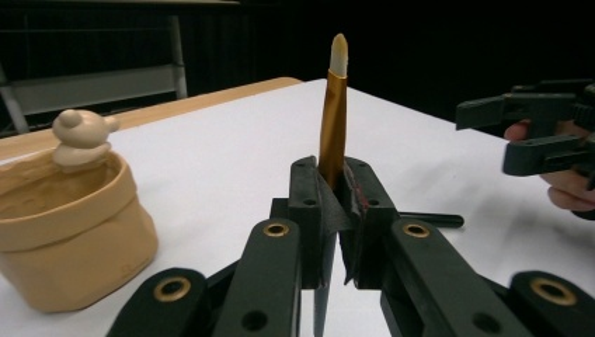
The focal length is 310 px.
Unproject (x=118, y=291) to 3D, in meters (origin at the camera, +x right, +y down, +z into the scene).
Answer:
(-0.118, 0.080, 0.199)

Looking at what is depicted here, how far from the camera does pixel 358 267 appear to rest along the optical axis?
8.2 cm

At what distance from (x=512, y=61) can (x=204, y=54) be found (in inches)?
69.69

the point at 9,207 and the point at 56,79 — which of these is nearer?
the point at 9,207

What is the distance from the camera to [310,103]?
0.521 m

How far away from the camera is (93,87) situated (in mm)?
1454

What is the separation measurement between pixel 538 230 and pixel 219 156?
336 millimetres

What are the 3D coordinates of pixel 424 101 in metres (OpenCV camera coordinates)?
(0.478, -0.254, 1.147)

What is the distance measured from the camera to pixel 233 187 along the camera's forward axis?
304 mm

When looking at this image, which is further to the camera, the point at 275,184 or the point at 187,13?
the point at 187,13

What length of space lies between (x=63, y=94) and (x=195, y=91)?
0.814m

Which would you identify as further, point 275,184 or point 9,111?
point 9,111

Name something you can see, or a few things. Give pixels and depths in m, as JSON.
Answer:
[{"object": "thin gold brush", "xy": [334, 111], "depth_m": 0.098}]

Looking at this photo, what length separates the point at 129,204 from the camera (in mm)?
184

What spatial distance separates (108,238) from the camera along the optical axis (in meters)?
0.176

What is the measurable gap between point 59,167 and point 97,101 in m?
1.586

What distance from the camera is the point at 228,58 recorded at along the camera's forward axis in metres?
2.216

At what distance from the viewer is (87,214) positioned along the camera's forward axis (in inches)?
6.28
